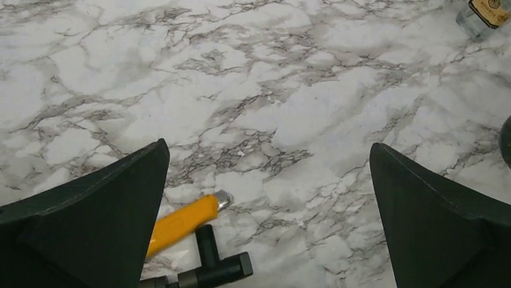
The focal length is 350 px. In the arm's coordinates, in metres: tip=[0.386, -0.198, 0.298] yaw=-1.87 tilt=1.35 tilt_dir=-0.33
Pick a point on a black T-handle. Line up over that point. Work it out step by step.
Black T-handle: pixel (208, 262)
Going straight down, the gripper lands at: (240, 234)
Error right in the image ~ -0.031 m
Error up in the image ~ -0.032 m
Image right, in the arm's axes = (cos(yaw), sin(yaw)) = (cos(-1.87), sin(-1.87)) = (-0.295, -0.956)
Image up, in the arm's axes = (-sin(yaw), cos(yaw)) = (0.956, -0.295)
Move = error right * image right + error up * image up = -0.031 * (-0.295, -0.956) + (-0.032) * (0.956, -0.295) = (-0.021, 0.039) m
New position = tip + move = (0.386, -0.198) + (-0.021, 0.039) = (0.365, -0.159) m
Length of the move = sqrt((-0.021)**2 + 0.039**2) = 0.044 m
Already lined up (within 0.02 m)? 0.044 >= 0.02, so no
